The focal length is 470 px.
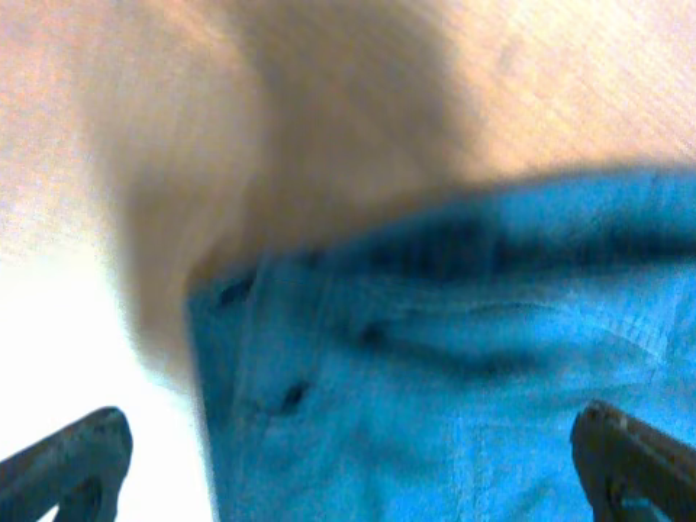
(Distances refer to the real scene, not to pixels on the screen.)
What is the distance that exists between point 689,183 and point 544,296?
0.387 ft

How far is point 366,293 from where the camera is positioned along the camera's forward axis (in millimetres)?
197

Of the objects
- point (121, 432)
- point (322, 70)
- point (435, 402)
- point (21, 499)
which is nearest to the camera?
point (21, 499)

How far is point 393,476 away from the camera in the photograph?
0.209 m

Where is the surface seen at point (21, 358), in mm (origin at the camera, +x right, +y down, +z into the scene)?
(-111, 33, 160)

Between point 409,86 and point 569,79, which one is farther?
point 569,79

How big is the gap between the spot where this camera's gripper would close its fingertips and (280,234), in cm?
10.5

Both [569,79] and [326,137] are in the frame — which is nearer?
[326,137]

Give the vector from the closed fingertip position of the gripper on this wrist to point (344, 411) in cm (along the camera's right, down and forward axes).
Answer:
(-0.2, 2.9, 10.2)

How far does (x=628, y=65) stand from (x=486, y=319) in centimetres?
15.6

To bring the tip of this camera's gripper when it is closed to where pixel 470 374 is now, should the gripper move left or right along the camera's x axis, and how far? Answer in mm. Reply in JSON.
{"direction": "right", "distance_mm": 56}

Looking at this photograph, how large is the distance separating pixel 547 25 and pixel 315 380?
199 millimetres

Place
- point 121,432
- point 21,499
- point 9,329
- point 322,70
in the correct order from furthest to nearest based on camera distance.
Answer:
point 322,70
point 9,329
point 121,432
point 21,499

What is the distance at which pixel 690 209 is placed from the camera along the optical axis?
10.19 inches

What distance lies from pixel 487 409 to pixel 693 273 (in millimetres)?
147

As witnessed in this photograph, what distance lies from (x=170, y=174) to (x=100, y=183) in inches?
0.93

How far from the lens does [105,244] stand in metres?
0.167

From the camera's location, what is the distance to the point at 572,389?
235 mm

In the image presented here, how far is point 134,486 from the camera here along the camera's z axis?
17.2 cm

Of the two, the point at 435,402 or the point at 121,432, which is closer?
the point at 121,432

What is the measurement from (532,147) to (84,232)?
0.195m

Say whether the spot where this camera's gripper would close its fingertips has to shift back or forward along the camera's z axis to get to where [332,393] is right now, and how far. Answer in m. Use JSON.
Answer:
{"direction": "forward", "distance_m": 0.099}

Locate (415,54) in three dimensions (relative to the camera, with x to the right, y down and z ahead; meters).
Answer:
(0.029, -0.090, 0.204)

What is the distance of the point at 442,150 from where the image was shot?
0.686 ft

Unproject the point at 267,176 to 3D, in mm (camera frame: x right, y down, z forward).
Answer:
(-31, -33, 185)

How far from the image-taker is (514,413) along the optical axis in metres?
0.226

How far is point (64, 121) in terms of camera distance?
16.3 centimetres
